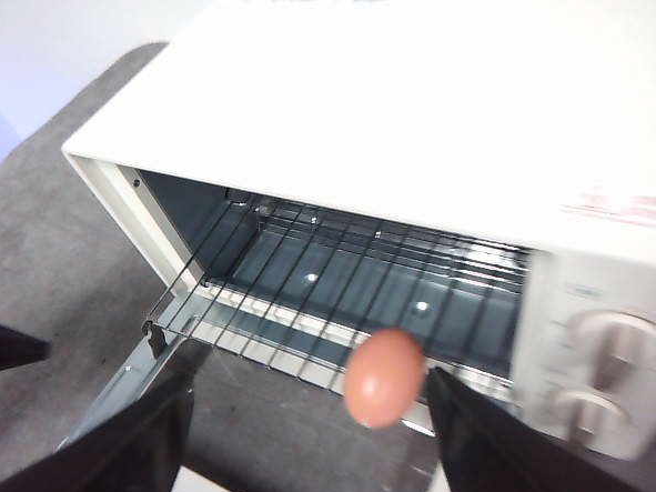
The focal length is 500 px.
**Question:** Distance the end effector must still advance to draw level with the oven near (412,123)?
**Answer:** 157 millimetres.

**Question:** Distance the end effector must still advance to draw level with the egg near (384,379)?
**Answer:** 145 millimetres.

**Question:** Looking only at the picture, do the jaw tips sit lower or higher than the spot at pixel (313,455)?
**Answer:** Higher.

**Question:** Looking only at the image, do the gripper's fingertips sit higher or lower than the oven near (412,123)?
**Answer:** Lower.

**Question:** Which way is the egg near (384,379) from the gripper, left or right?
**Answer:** Right.

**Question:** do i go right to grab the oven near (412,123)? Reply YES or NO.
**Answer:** YES.

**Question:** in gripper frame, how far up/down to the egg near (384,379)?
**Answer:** Down by 96 millimetres.

